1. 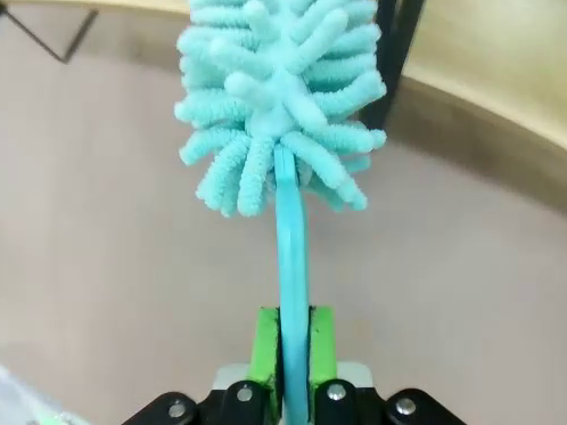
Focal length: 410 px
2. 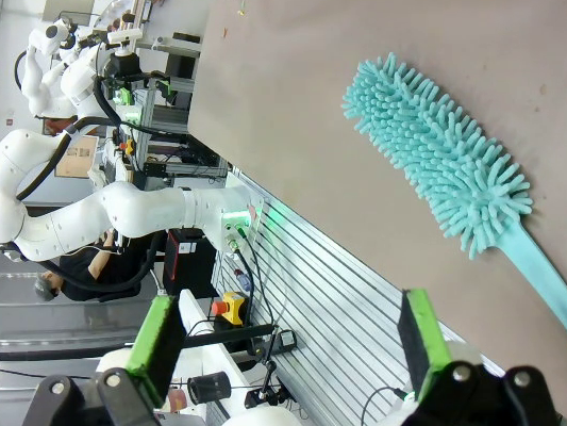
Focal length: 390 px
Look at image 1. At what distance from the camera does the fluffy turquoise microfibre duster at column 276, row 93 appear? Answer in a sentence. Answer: It's about 121 mm away.
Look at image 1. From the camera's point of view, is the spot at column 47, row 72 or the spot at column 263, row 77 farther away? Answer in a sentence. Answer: The spot at column 47, row 72 sits farther back.
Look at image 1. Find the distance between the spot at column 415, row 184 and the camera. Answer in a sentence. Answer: I'd estimate 402 mm.
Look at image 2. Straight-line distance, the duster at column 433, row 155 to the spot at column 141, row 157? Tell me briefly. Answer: Somewhere around 2133 mm.
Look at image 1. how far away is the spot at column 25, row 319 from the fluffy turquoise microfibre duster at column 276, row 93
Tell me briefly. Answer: Best guess: 462 mm.
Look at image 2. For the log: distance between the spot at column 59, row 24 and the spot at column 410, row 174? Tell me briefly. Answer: Roughly 1857 mm.
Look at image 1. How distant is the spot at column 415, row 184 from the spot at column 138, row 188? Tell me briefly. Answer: ~293 mm
